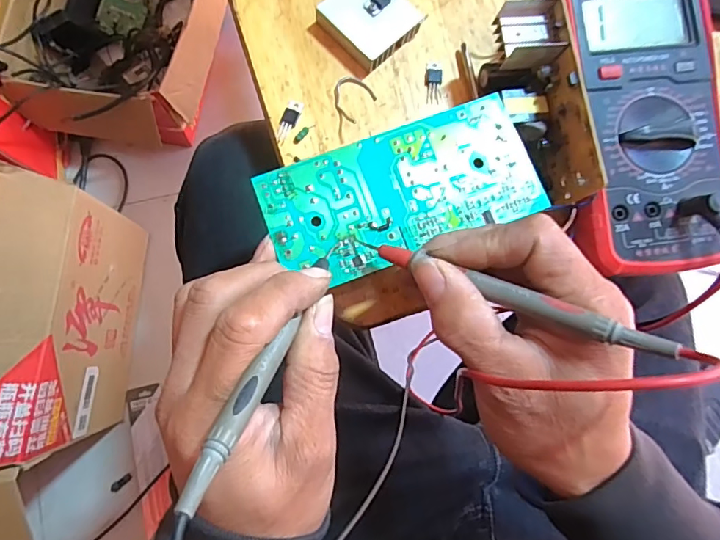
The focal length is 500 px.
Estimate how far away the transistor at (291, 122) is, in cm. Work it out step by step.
Edge pixels: (299, 102), (278, 143)
Physical size ≈ 3.0 cm
Apparent size = √((299 − 278)² + (143 − 102)²) = 46 px
Distance = focal length × physical size / apparent size = 500 × 3.0 / 46 = 32.6 cm
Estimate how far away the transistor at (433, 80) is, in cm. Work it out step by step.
Edge pixels: (433, 63), (433, 101)
Physical size ≈ 2.6 cm
Apparent size = 101 − 63 = 38 px
Distance = focal length × physical size / apparent size = 500 × 2.6 / 38 = 34.2 cm
